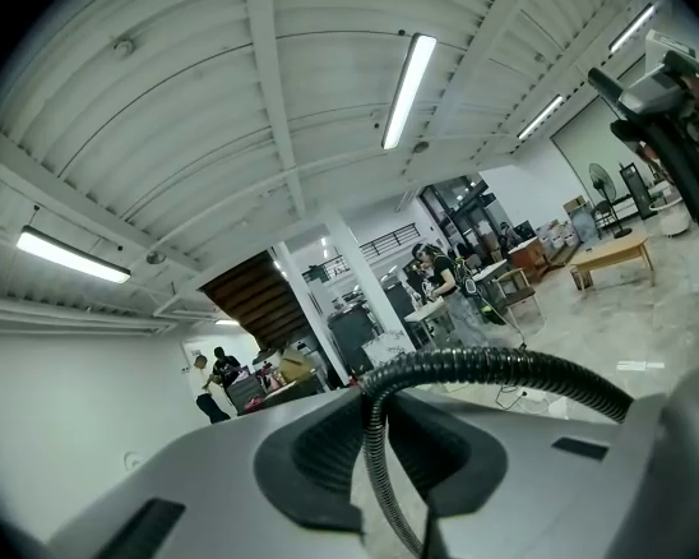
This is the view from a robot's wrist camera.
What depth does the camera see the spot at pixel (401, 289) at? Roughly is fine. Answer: roughly 2.8 m
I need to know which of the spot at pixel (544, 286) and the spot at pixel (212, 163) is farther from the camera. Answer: the spot at pixel (544, 286)
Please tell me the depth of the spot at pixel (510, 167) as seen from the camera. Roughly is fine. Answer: roughly 3.8 m
